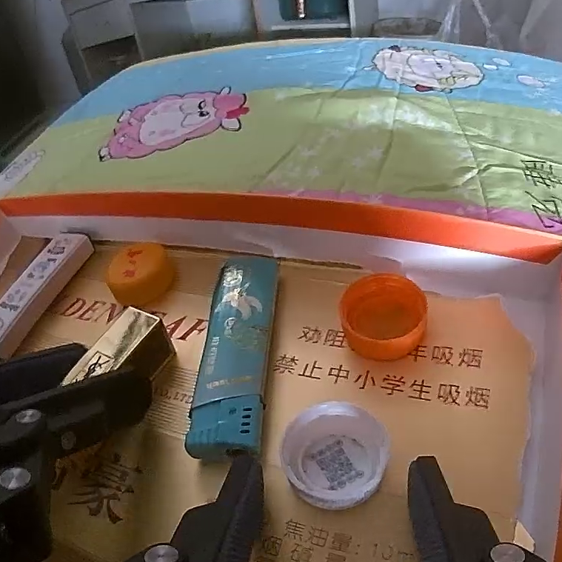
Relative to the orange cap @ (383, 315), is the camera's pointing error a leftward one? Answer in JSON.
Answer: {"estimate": "yes"}
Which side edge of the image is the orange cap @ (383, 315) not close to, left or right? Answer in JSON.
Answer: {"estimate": "left"}
